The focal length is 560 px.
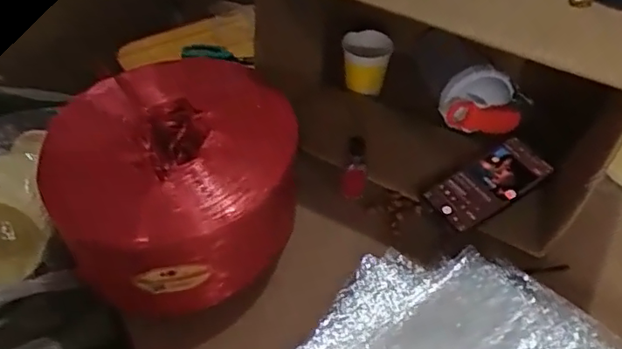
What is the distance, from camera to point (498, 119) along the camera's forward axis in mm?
728

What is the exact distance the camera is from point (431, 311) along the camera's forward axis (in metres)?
0.56

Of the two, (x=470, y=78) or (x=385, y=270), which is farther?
(x=470, y=78)

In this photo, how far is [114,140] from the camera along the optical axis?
65.1 centimetres

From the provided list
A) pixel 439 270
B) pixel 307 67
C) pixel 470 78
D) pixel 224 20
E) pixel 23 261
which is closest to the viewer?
pixel 439 270

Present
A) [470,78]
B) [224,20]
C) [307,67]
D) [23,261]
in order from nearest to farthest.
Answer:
[23,261] → [470,78] → [224,20] → [307,67]

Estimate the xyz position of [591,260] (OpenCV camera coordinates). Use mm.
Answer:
(320, 98, 638)

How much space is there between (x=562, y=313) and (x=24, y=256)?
1.943 feet

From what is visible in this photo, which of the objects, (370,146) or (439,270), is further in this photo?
(370,146)

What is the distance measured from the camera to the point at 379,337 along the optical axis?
54.3cm

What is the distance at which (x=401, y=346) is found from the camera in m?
0.53

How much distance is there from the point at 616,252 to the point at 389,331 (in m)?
0.30

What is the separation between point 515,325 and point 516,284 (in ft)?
0.14

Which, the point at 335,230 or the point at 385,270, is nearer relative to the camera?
the point at 385,270

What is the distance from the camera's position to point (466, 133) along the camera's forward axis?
74.4 centimetres

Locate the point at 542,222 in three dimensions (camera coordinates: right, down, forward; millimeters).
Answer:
(256, 52, 617)

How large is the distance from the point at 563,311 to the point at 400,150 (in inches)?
11.13

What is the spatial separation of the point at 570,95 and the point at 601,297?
288 millimetres

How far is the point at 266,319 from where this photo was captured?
27.28 inches

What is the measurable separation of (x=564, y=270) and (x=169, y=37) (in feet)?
2.27

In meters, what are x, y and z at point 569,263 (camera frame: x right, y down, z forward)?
(0.291, 0.100, 0.631)

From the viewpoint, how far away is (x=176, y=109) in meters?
0.62

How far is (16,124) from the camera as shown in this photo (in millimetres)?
746
